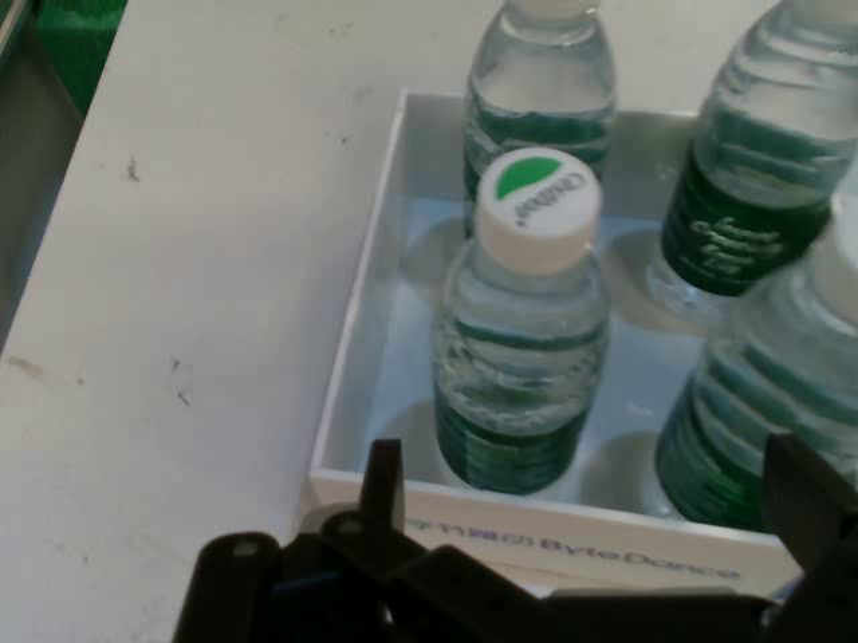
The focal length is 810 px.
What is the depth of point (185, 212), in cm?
46.1
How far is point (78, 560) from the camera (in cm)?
36.2
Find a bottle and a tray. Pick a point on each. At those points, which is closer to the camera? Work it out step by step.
Bottle: at (523, 318), depth ≈ 23.8 cm
Tray: at (603, 528), depth ≈ 28.9 cm
Compare the depths: 23.8 < 28.9
Closer: bottle
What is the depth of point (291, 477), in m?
0.377
